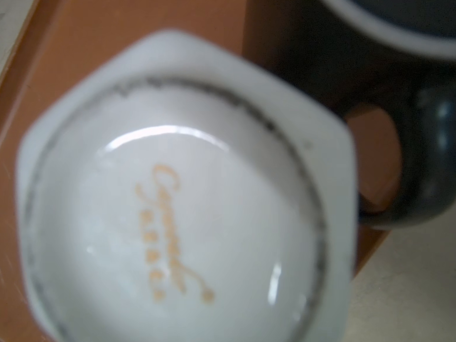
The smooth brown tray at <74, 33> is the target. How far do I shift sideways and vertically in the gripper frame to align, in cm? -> 9.7 to the left and 10.7 up
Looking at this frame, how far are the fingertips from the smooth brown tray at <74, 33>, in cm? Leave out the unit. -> 18.2
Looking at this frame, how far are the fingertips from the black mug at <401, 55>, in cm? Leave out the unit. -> 9.9
